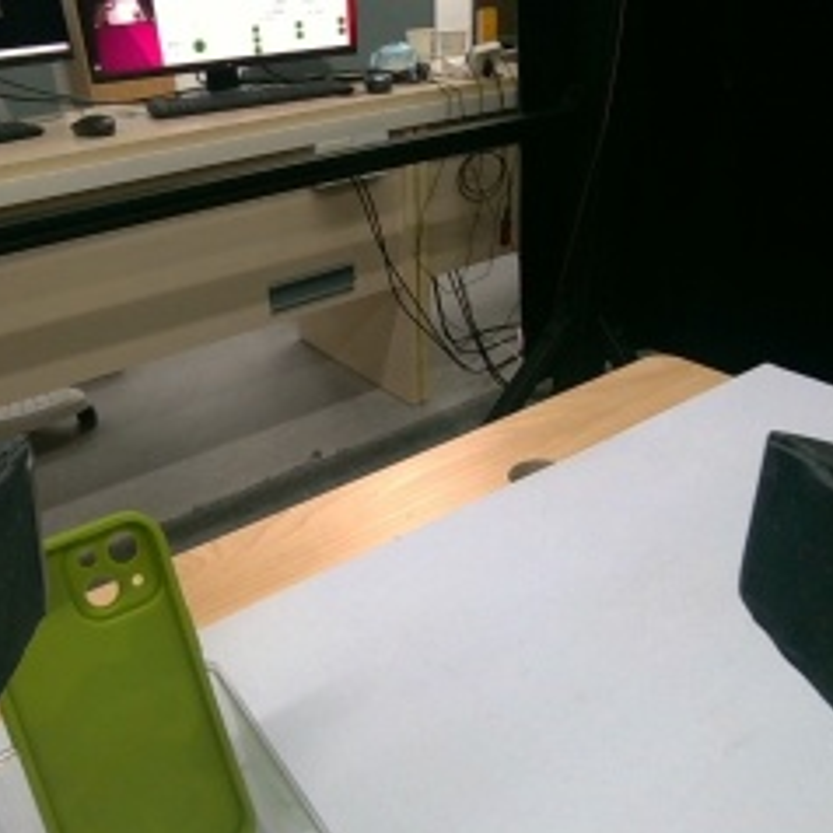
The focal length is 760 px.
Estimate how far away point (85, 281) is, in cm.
140.1
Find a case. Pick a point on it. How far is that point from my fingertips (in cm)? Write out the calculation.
Where the fingertips would meet: pixel (375, 470), depth ≈ 11.4 cm
Case: pixel (120, 701), depth ≈ 30.0 cm
Ahead = object depth - fingertip depth = 30.0 - 11.4 = 18.6 cm
Right of the fingertips ≈ -8.5 cm
Down from the fingertips ≈ 10.4 cm
Straight-line distance = √(ahead² + right² + down²) = √(18.6² + (-8.5)² + 10.4²) = 22.9 cm
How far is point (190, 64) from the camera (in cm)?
167.4
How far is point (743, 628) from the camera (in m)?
0.404
